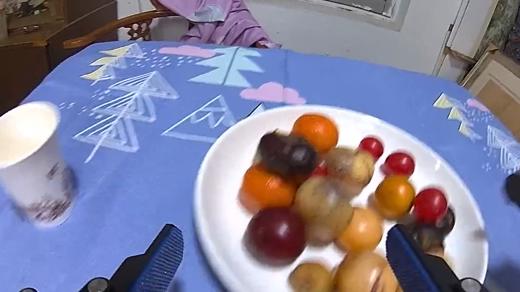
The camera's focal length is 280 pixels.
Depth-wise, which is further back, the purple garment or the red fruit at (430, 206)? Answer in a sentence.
Measured from the camera, the farther of the purple garment and the red fruit at (430, 206) is the purple garment.
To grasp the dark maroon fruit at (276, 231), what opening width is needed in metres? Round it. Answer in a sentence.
Edge to edge, the dark maroon fruit at (276, 231) spans 0.04 meters.
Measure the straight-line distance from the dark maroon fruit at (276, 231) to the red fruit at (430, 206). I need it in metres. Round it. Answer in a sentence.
The dark maroon fruit at (276, 231) and the red fruit at (430, 206) are 0.13 meters apart.
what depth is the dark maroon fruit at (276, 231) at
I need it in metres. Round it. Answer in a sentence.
Seen from the camera, the dark maroon fruit at (276, 231) lies at a depth of 0.17 meters.
